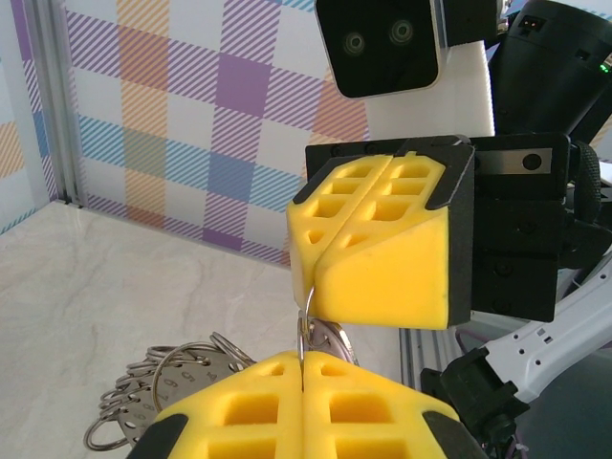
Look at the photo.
Out of the surface at column 502, row 153 and the surface at column 543, row 41, which is closer in?
surface at column 502, row 153
Give the depth of the surface at column 318, row 327 relative to the camera. [millimetres] Just the number.
102
Distance of the surface at column 318, row 13 from the lens? [millimetres] Just the number.
135
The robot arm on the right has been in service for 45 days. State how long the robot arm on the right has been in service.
It has been in service for 45 days.
So how far away from us is the point @ column 330, row 342 in this picture? [millimetres] Just the number.
101
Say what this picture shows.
Two robot grippers with yellow fingers meet at a thin metal ring above a pale surface with numbered metal discs on it.
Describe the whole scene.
Yellow ribbed gripper fingers reach in from the bottom edge, and a second gripper with similar fingers comes in from the right on a black and white robot arm. A thin metal ring is between them, and a bunch of metal discs and rings lies on a pale marbled surface. Behind is a white panel with a checked pattern in purple, orange and blue.
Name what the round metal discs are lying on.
The pale marbled surface
